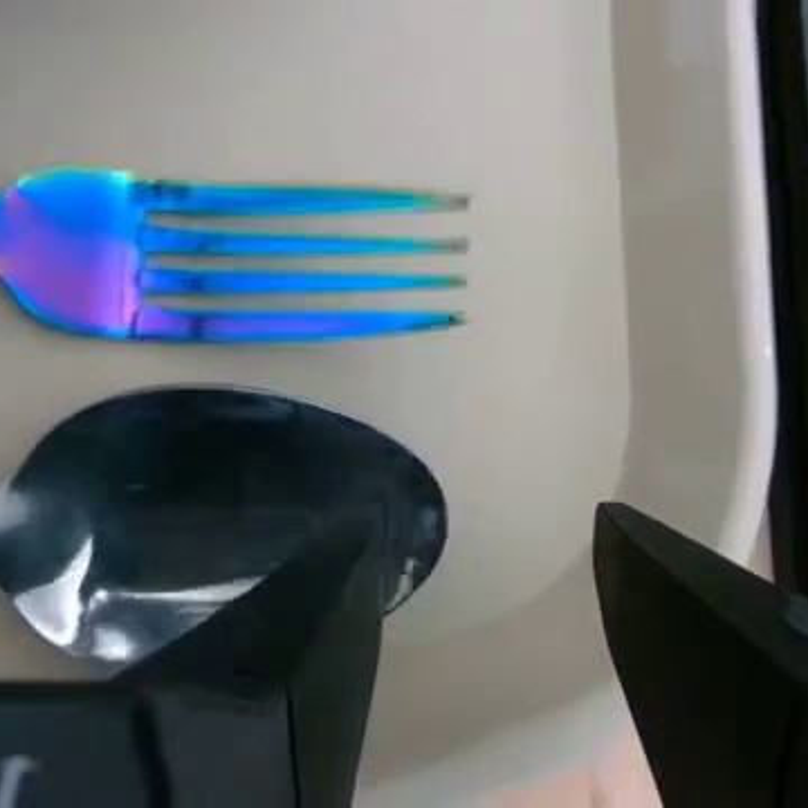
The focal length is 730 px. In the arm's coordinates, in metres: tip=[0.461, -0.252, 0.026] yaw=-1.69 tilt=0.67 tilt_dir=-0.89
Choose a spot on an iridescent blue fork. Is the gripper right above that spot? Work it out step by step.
Iridescent blue fork: pixel (72, 254)
Where the gripper would land: (420, 524)
Offset right in the picture ≈ -0.057 m
Offset up in the picture ≈ 0.039 m
Picture right, in the arm's axes = (cos(yaw), sin(yaw)) = (cos(-1.69), sin(-1.69)) = (-0.119, -0.993)
Picture up, in the arm's axes = (-sin(yaw), cos(yaw)) = (0.993, -0.119)
Move = offset right × picture right + offset up × picture up = -0.057 × (-0.119, -0.993) + 0.039 × (0.993, -0.119) = (0.046, 0.052) m
New position = tip + move = (0.461, -0.252) + (0.046, 0.052) = (0.507, -0.200) m
Distance to move = √(0.046² + 0.052²) = 0.069 m
Lined up (within 0.02 m)? 0.069 ≥ 0.02, so no
